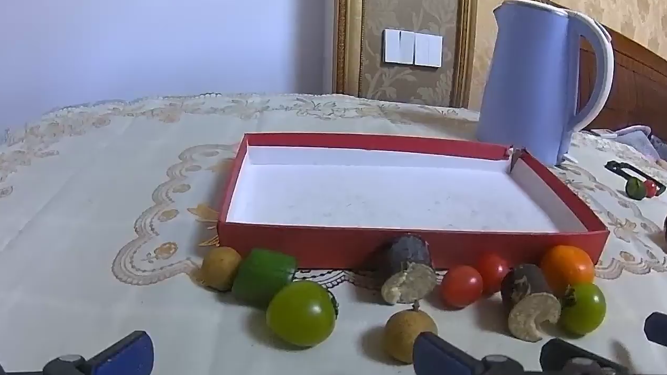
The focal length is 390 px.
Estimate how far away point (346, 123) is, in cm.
56.2
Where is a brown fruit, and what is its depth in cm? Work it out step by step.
Location: (219, 268)
Endpoints: (211, 288), (227, 247)
Apparent span = sqrt((227 - 211)^2 + (288 - 247)^2) = 44 px
True span ≈ 2.7 cm
Depth = focal length * true span / apparent span = 390 * 2.7 / 44 = 23.9 cm
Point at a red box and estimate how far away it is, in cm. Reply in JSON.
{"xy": [322, 199], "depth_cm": 34.3}
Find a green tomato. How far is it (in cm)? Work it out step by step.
Location: (301, 311)
Endpoints: (273, 296), (332, 329)
Apparent span = sqrt((332 - 273)^2 + (329 - 296)^2) = 68 px
True span ≈ 3.4 cm
Depth = focal length * true span / apparent span = 390 * 3.4 / 68 = 19.5 cm
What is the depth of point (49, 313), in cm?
21.5
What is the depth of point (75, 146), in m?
0.495
